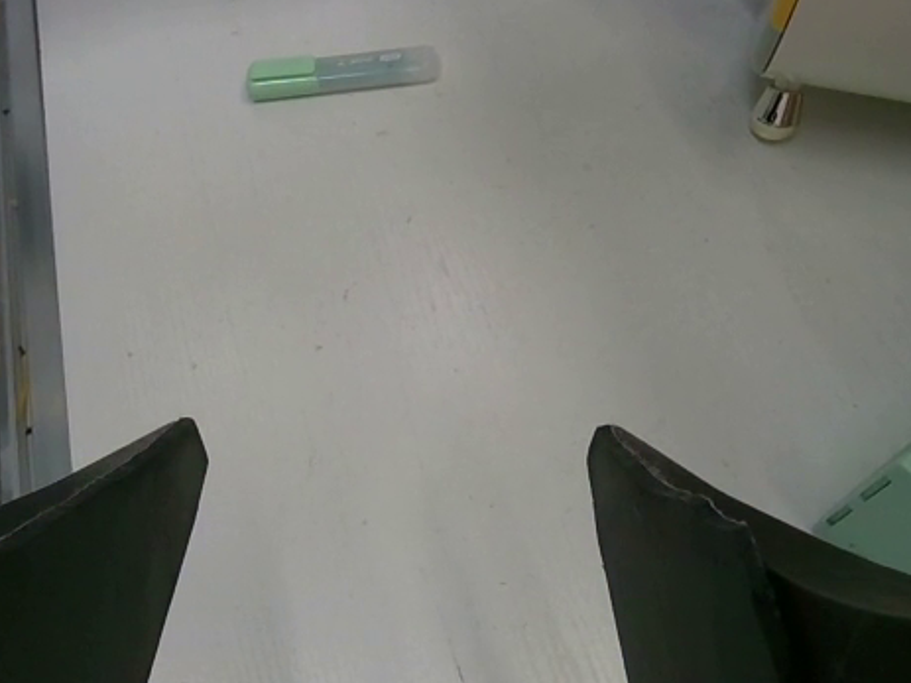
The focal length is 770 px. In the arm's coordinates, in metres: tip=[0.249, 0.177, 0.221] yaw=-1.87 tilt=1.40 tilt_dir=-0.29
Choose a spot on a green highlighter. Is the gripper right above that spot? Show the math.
Green highlighter: pixel (276, 79)
Spot straight below the gripper: (450, 630)
Gap right in the image ≈ -0.104 m
Gap up in the image ≈ 0.320 m
Image right, in the arm's axes = (cos(yaw), sin(yaw)) = (cos(-1.87), sin(-1.87)) = (-0.295, -0.956)
Image up, in the arm's axes = (-sin(yaw), cos(yaw)) = (0.956, -0.295)
Move = gap right × image right + gap up × image up = -0.104 × (-0.295, -0.956) + 0.320 × (0.956, -0.295) = (0.337, 0.005) m
New position = tip + move = (0.249, 0.177) + (0.337, 0.005) = (0.586, 0.182) m
Distance to move = √(0.337² + 0.005²) = 0.337 m
Lined up (within 0.02 m)? 0.337 ≥ 0.02, so no
